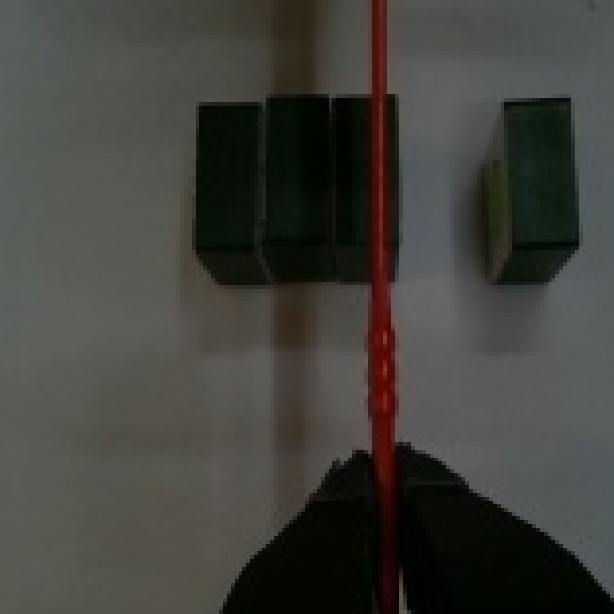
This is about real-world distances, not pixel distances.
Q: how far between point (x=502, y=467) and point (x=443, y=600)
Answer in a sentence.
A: The segment joining point (x=502, y=467) and point (x=443, y=600) has a length of 143 mm.
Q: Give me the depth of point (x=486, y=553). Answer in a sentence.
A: The depth at point (x=486, y=553) is 82 mm.
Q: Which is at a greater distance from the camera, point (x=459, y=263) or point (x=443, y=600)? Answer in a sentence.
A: Of point (x=459, y=263) and point (x=443, y=600), the one sitting further away is point (x=459, y=263).
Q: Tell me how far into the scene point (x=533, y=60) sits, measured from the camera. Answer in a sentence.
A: From the viewpoint of this photo, point (x=533, y=60) is 238 mm away.
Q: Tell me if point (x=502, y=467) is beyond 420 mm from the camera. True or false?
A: false
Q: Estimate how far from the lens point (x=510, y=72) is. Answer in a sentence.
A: The range from the camera to point (x=510, y=72) is 238 mm.
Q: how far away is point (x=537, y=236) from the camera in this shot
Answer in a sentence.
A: Point (x=537, y=236) appears at a camera distance of 188 mm.
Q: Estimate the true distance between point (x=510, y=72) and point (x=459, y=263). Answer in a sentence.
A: As the crow flies, point (x=510, y=72) to point (x=459, y=263) is 62 mm.
